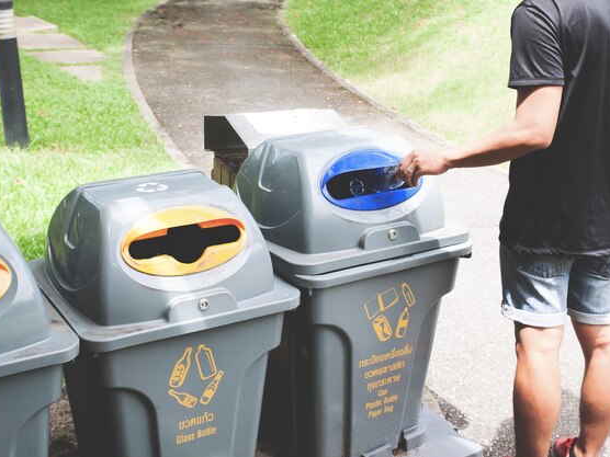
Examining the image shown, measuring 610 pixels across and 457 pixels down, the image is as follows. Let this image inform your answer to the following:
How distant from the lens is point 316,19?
1389cm

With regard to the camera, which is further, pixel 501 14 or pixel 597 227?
pixel 501 14

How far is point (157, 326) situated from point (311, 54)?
1017cm

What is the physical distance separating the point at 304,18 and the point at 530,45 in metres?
12.4

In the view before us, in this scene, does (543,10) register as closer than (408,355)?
Yes

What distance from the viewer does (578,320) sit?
2.75 metres

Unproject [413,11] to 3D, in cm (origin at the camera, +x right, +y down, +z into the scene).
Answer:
(179, -359, 1268)

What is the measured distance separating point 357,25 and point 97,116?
653 cm

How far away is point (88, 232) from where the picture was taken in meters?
2.28

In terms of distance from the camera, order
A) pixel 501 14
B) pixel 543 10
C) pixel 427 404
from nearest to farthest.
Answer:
pixel 543 10
pixel 427 404
pixel 501 14

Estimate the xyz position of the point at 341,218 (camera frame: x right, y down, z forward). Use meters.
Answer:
(0.12, -0.03, 2.57)

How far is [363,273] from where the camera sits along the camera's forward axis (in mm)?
2576

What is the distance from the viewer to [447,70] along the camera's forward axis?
1000 centimetres

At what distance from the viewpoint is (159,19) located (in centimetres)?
1420

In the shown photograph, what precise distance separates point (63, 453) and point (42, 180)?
118 inches

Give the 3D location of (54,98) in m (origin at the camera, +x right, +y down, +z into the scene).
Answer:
(-2.60, -1.35, 7.90)

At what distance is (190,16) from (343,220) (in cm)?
1295

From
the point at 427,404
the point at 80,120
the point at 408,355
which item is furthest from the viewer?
the point at 80,120

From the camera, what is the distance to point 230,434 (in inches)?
100

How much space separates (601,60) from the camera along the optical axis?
7.61 feet

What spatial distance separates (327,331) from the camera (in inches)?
104

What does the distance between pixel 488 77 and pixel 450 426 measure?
6.92 m

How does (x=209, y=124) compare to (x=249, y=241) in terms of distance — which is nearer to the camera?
(x=249, y=241)
